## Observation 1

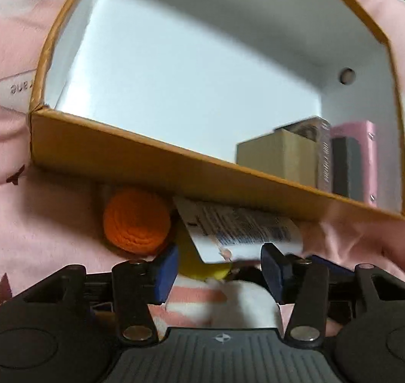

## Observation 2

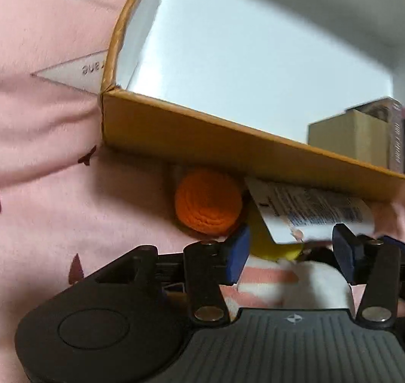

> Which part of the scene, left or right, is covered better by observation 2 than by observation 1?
left
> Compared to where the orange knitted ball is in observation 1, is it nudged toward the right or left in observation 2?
right
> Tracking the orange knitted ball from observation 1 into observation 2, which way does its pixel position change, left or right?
right
